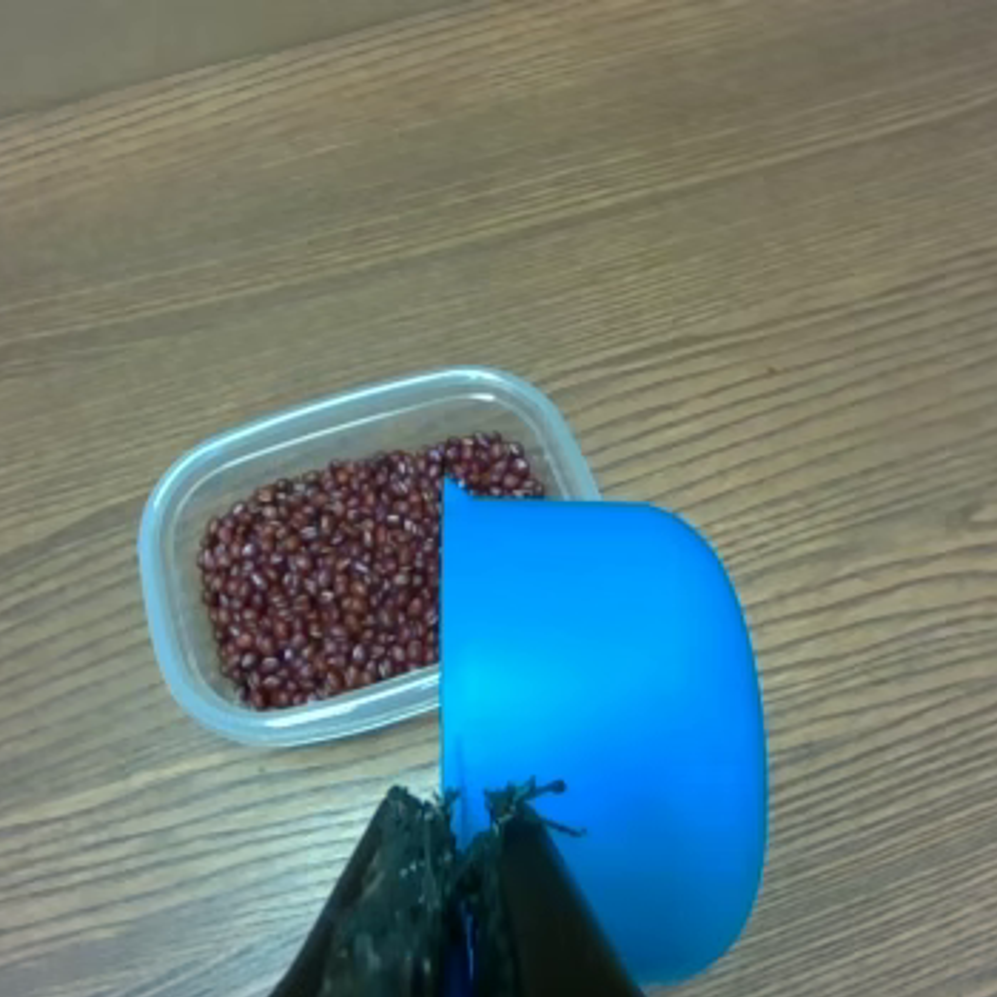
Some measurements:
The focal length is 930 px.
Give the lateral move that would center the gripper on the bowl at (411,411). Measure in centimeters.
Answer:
left by 2.9
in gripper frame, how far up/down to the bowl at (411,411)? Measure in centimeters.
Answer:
down by 4.2
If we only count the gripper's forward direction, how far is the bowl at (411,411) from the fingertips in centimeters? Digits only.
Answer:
26.4
